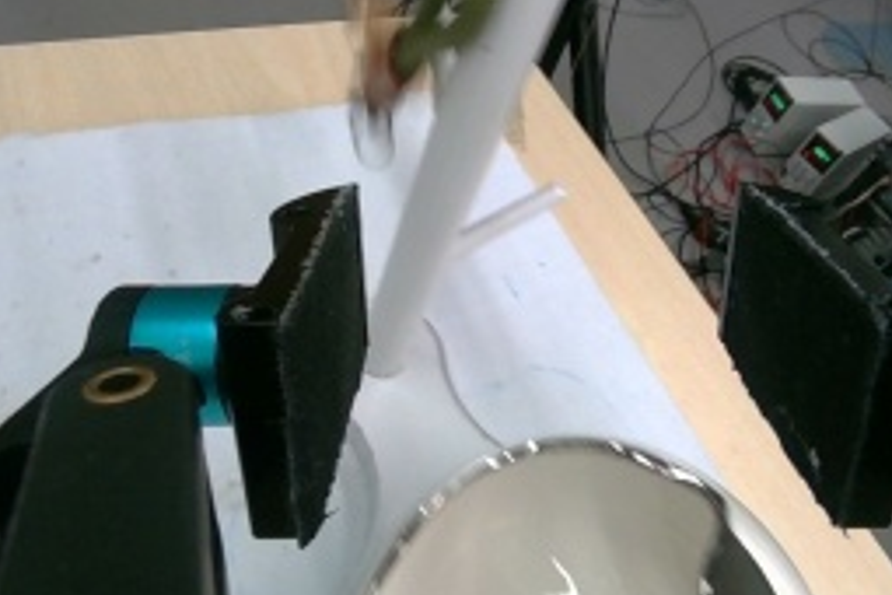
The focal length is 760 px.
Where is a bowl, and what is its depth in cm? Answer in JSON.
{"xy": [585, 582], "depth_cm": 25.2}
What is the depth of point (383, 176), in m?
0.397
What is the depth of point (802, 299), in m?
0.090
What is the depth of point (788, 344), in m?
0.093
